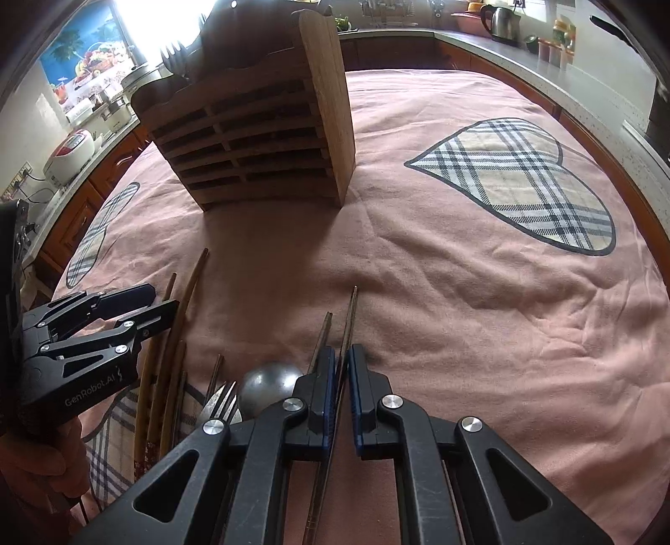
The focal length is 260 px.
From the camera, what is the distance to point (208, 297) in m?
0.157

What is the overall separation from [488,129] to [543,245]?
0.164 meters

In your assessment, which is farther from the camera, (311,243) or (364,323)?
(311,243)

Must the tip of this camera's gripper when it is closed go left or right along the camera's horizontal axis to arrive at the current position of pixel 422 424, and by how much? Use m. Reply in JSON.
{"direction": "right", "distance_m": 0.023}

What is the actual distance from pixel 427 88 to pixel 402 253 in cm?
33.1

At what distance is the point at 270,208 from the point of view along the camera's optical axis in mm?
190

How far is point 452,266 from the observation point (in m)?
0.137

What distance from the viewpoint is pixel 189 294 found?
159 mm

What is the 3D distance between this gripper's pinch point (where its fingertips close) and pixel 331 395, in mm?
45

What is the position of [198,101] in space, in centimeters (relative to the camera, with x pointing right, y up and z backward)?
(-9.0, 11.8, -11.2)

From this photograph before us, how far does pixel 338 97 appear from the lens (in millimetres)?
137

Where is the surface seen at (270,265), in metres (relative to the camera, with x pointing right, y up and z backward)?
(-0.045, 0.014, -0.162)

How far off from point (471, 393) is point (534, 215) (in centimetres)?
13.5

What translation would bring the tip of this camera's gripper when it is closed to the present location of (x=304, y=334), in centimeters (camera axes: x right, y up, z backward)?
(-2.0, 1.2, -0.4)

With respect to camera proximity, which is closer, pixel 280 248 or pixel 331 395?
pixel 331 395

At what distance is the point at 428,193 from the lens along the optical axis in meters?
0.171

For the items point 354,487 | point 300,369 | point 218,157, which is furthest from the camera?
point 218,157

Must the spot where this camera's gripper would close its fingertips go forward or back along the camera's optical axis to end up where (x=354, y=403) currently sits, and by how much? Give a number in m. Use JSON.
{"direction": "back", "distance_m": 0.048}

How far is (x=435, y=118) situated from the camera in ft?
0.761

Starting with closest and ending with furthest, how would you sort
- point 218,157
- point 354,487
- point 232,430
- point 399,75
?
point 232,430 < point 354,487 < point 218,157 < point 399,75

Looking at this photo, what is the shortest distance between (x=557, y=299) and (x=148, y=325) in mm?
247

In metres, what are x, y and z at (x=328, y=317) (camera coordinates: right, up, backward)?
(-0.006, -0.016, -0.135)

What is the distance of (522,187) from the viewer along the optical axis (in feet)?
0.514

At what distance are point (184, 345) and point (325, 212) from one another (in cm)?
13.3

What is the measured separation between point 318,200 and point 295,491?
18.7cm

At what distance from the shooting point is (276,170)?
16.2cm

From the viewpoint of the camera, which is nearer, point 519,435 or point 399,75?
point 519,435
